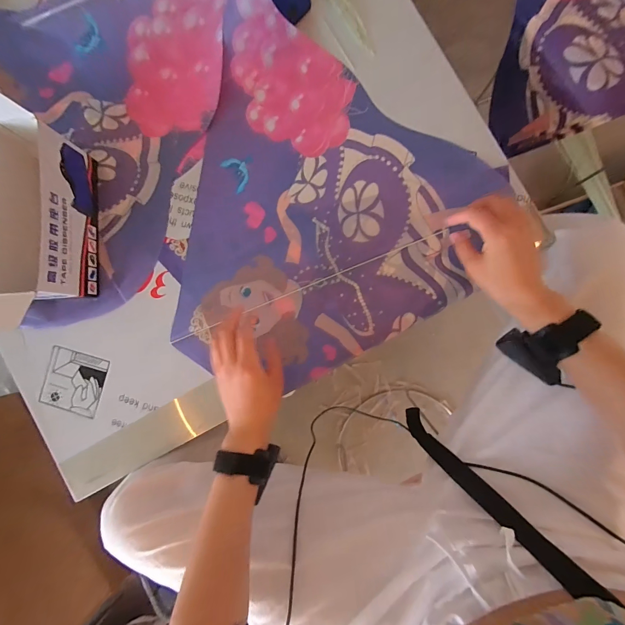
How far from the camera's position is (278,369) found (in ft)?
1.274

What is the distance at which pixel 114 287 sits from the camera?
474mm

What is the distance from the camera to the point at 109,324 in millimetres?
477

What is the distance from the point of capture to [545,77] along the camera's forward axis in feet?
1.647

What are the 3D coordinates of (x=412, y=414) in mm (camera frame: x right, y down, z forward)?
(158, 161, 506)

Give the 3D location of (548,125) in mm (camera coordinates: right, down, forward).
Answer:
(393, -311, 531)

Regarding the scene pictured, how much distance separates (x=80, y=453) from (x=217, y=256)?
35.7 cm

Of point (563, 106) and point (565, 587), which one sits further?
point (563, 106)

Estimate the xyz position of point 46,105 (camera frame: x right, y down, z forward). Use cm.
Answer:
(-40.2, -31.2, 48.2)

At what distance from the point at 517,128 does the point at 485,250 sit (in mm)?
382

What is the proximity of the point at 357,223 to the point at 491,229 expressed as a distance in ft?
0.567

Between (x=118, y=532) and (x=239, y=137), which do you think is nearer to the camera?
(x=118, y=532)

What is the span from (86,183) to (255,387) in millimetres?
383

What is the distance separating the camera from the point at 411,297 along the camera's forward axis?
44.3cm

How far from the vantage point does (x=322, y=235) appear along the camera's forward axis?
456 millimetres

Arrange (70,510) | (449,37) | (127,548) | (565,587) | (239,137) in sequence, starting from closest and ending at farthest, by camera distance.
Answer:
1. (565,587)
2. (127,548)
3. (239,137)
4. (70,510)
5. (449,37)

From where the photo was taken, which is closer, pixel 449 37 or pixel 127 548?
pixel 127 548

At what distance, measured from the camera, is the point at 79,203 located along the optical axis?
1.449 feet

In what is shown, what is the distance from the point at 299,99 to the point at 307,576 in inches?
24.67

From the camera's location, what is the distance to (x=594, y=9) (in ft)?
1.546

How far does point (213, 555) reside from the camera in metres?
0.297

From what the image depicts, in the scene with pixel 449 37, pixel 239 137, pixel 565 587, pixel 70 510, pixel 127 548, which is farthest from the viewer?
pixel 449 37

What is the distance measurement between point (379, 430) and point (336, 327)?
54.1 cm
